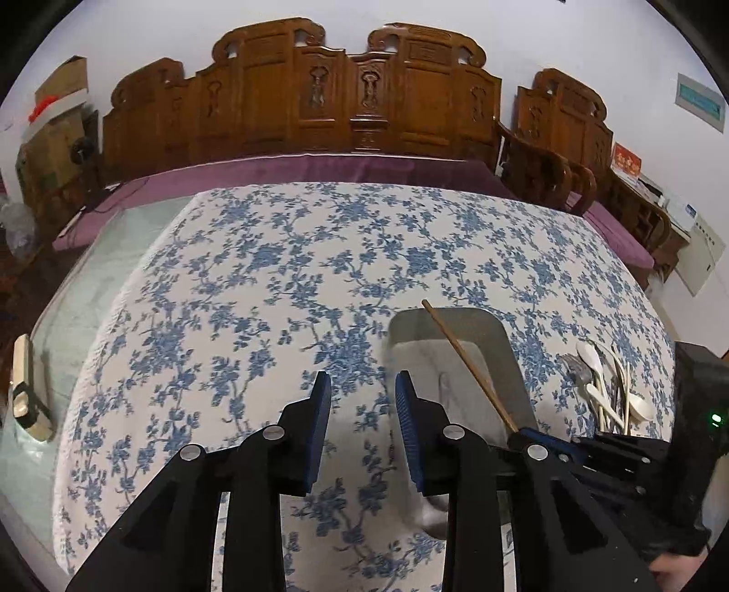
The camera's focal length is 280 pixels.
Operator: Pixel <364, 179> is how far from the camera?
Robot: About 861 millimeters
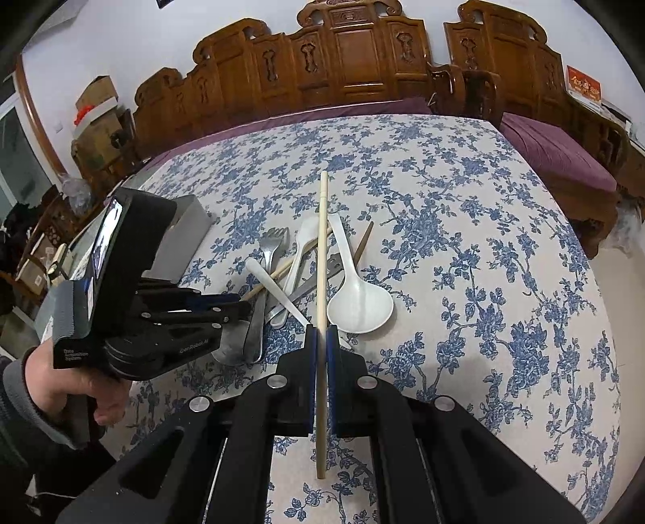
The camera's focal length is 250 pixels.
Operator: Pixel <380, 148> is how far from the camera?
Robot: About 407 millimeters
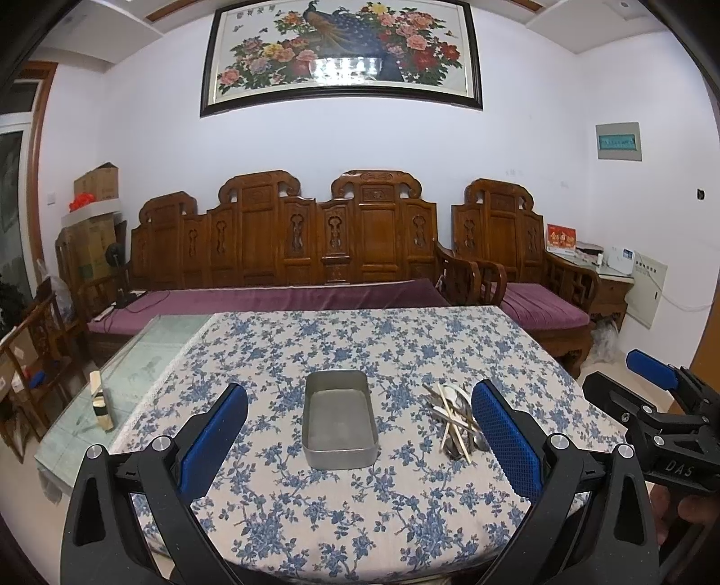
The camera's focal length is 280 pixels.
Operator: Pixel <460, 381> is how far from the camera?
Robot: About 600 millimeters
